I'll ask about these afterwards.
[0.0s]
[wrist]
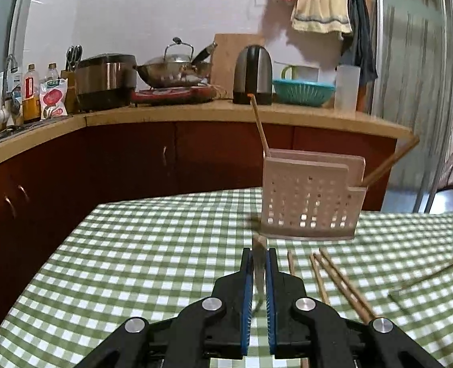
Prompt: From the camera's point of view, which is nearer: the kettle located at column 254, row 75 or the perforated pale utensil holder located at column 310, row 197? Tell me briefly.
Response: It's the perforated pale utensil holder.

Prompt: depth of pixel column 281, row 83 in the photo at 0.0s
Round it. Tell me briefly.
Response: Roughly 95 cm.

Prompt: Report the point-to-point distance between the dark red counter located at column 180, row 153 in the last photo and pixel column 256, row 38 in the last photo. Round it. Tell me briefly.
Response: I'd say 76 cm.

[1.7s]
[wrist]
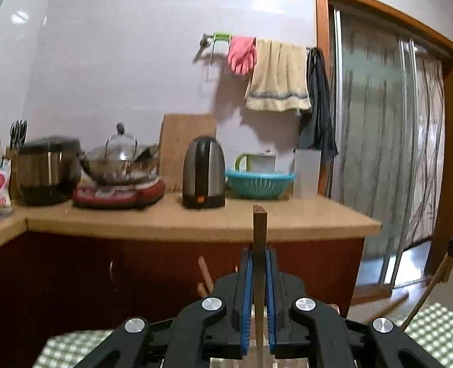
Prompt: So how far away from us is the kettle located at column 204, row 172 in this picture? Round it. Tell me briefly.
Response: The depth is 76 cm.

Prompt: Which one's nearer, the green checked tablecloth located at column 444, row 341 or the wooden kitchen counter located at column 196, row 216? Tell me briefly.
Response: The green checked tablecloth is nearer the lens.

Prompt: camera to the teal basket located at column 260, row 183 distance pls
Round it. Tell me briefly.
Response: I'd estimate 91 cm.

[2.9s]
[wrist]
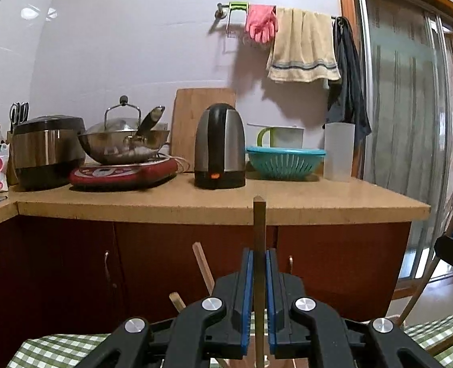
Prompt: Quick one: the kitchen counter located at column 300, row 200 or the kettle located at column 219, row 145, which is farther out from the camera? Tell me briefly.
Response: I think the kettle.

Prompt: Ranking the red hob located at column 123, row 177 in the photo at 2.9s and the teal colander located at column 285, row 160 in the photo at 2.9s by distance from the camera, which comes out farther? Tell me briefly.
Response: The farther one is the teal colander.

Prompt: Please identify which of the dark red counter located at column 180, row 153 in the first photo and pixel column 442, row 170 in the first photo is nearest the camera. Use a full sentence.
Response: It looks like the dark red counter located at column 180, row 153 in the first photo is nearer.

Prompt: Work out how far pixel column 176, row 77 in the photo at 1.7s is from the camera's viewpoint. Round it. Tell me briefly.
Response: Roughly 111 cm from the viewpoint.

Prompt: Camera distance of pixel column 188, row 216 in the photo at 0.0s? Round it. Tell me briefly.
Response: 50 cm, roughly.

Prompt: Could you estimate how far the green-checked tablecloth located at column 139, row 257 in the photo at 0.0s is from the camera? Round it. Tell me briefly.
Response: Close to 38 cm.

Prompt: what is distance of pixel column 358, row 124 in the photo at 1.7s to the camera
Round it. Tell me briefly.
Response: Close to 146 cm.

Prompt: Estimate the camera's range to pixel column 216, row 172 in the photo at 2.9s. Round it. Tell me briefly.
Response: About 64 cm from the camera.

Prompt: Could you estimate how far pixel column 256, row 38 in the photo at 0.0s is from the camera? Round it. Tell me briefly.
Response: It's 109 cm away.

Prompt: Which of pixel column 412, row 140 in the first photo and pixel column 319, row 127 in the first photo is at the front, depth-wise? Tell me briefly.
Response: Pixel column 412, row 140 in the first photo is closest.

